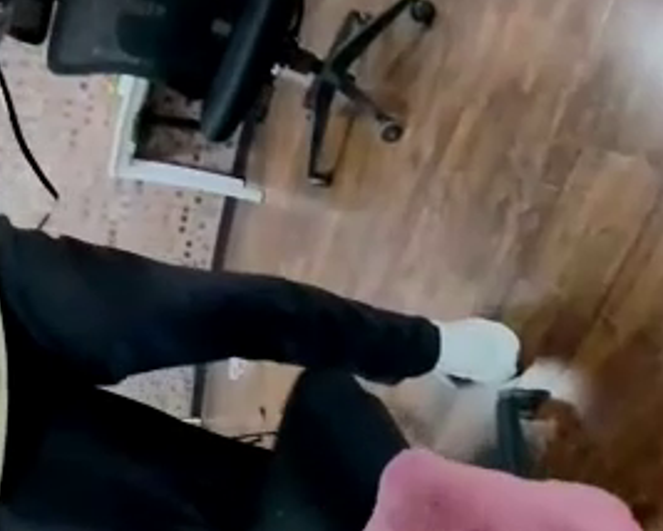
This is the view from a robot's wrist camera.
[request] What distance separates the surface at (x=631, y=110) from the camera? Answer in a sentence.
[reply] Relative to the camera, the surface at (x=631, y=110) sits at a depth of 500 millimetres.
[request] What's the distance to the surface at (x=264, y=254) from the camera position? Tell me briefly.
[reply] The depth at the surface at (x=264, y=254) is 1893 millimetres.
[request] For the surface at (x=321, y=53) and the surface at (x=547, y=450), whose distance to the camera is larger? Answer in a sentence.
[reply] Of the surface at (x=321, y=53) and the surface at (x=547, y=450), the more remote from the camera is the surface at (x=321, y=53).
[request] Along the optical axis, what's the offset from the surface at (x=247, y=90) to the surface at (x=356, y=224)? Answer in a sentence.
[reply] Taking the surface at (x=247, y=90) as the reference, the surface at (x=356, y=224) is farther away by 237 millimetres.
